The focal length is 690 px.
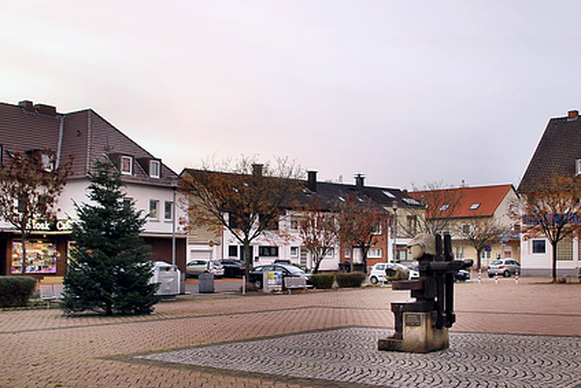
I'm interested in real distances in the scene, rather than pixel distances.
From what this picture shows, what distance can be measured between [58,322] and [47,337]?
3648mm

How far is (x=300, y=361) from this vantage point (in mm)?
10289

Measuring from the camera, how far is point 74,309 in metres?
18.8

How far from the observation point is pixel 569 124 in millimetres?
57625

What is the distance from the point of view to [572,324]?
16.2 metres

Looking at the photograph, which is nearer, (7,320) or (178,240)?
(7,320)

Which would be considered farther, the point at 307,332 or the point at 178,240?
the point at 178,240

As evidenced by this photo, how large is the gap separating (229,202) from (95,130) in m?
18.9

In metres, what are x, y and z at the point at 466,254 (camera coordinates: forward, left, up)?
(77.76, -19.91, -6.84)

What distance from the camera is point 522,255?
54.7 metres

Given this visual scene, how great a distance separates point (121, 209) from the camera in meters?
19.5

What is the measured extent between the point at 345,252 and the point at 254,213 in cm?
3361

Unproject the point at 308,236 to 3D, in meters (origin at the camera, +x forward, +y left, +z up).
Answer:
(42.20, -1.13, -2.62)

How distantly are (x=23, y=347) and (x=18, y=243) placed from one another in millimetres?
32793

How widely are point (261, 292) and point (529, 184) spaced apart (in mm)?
30318

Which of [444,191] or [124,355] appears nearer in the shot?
[124,355]

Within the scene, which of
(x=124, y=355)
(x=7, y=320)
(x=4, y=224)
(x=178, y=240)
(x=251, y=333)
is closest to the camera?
(x=124, y=355)

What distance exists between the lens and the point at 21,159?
31.1 m

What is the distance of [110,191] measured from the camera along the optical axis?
19.6m

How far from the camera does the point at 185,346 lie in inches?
476

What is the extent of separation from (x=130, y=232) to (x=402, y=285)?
1054 centimetres

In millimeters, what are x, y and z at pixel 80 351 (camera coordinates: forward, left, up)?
(11402, 3503, -2626)

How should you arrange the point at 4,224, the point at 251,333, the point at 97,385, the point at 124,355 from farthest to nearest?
the point at 4,224 > the point at 251,333 > the point at 124,355 > the point at 97,385
